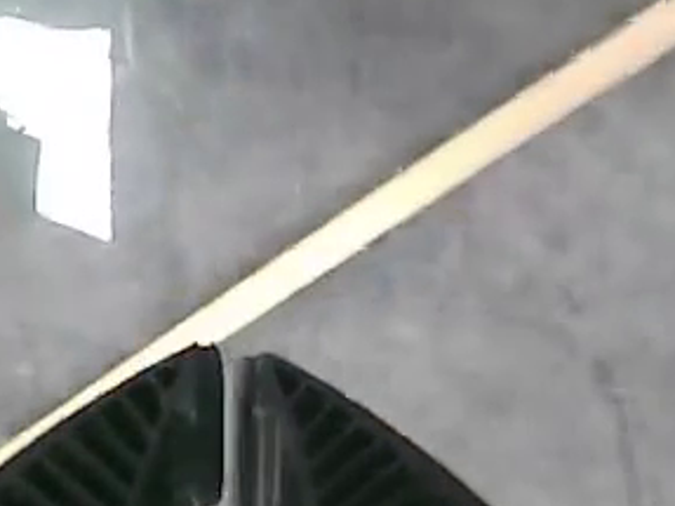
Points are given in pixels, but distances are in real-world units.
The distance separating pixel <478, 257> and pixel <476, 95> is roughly 1 inch.
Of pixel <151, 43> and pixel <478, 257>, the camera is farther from pixel <478, 257>.
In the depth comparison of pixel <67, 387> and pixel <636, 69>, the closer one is pixel <636, 69>.
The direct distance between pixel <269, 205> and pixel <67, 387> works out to 2 inches.
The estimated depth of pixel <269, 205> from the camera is 6 inches.
